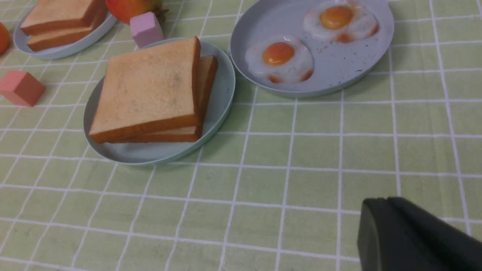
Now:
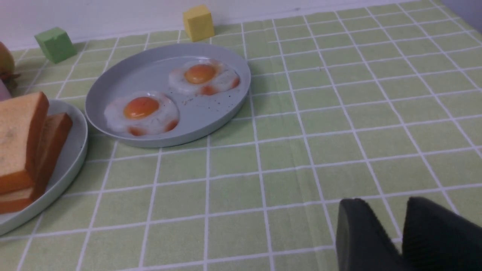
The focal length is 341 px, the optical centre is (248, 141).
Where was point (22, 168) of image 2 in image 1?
[192, 112]
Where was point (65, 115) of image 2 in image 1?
[213, 58]
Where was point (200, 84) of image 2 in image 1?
[336, 30]
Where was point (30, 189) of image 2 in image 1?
[194, 127]
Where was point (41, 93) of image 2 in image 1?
[195, 38]
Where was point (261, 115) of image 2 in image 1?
[399, 71]
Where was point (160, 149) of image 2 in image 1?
[296, 100]
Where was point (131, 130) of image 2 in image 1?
[269, 77]
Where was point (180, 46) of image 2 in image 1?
out of view
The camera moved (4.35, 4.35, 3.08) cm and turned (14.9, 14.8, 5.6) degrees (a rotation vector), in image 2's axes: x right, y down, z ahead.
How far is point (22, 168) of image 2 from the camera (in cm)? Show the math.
Same point in image 1: (192, 112)
Lens distortion: small
Without the rotation = (192, 112) rotated by (-14.9, -14.8, -5.6) degrees = (95, 214)
Disparity in x = 95 - 22 = 73 px
Pixels from centre = 95 - 248 = -153 px
Depth = (focal length × move right - pixels from centre × move ahead) / disparity = (341 × 4.35 - (-153) × 3.08) / 73 = (1483.35 - (-471.24)) / 73 = 1954.59 / 73 = 26.8 cm
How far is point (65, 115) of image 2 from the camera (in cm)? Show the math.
Same point in image 1: (213, 58)
Lens distortion: small
Without the rotation = (213, 58) rotated by (-14.9, -14.8, -5.6) degrees = (117, 155)
Disparity in x = 117 - 65 = 52 px
Pixels from centre = 117 - 248 = -131 px
Depth = (focal length × move right - pixels from centre × move ahead) / disparity = (341 × 4.35 - (-131) × 3.08) / 52 = (1483.35 - (-403.48)) / 52 = 1886.83 / 52 = 36.3 cm
